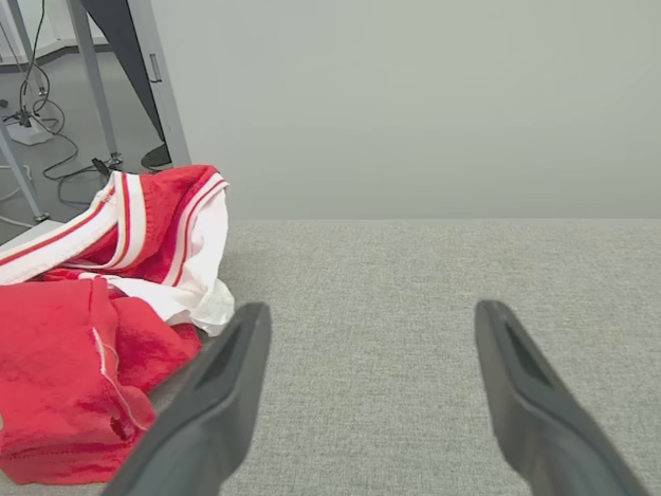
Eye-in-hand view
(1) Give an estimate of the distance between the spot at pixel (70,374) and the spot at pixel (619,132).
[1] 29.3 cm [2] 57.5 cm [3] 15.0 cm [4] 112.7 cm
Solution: [2]
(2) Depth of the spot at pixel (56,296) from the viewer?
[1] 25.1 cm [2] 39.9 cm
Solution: [1]
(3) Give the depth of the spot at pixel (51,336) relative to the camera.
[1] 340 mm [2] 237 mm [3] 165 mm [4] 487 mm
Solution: [2]
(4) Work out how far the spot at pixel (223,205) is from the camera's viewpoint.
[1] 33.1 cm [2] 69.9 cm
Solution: [1]
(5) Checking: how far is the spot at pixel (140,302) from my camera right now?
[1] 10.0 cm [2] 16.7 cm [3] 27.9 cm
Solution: [3]
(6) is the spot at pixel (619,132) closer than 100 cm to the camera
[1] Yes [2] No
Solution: [1]
